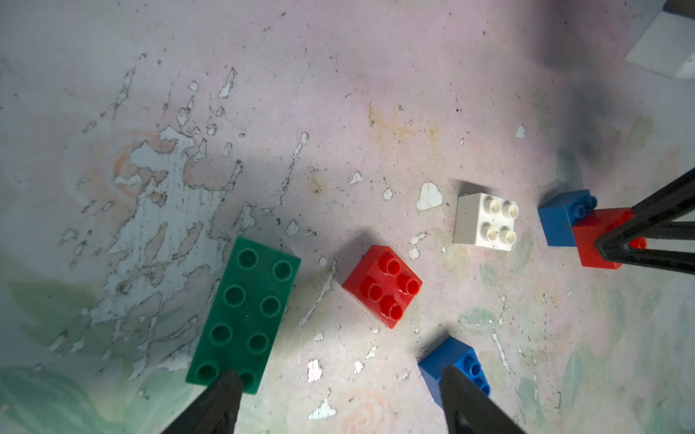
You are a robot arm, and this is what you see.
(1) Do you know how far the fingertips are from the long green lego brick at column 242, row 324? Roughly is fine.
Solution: 5 cm
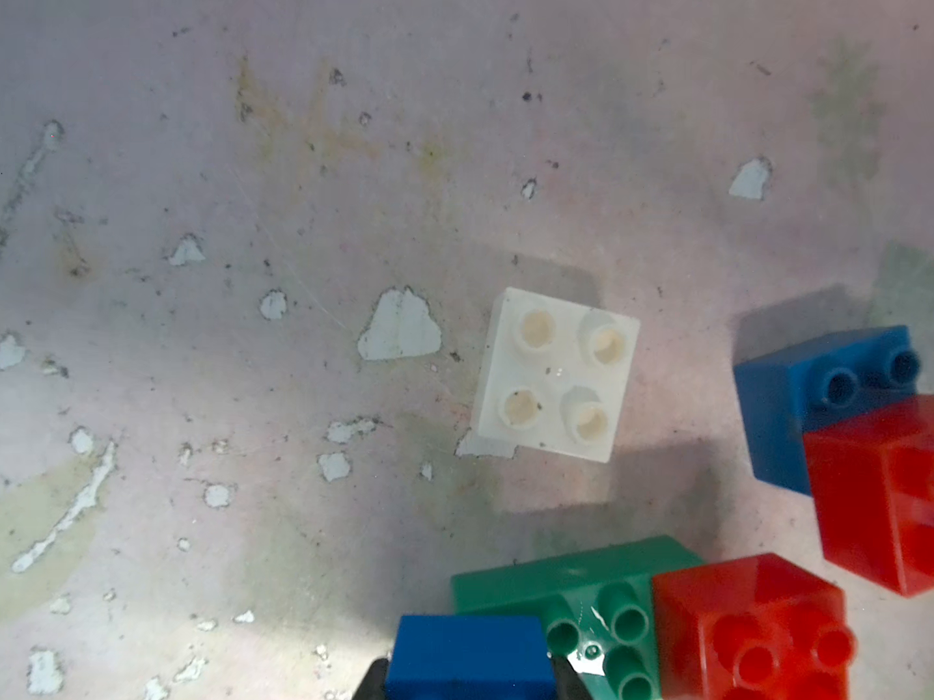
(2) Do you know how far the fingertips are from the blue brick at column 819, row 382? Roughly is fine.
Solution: 10 cm
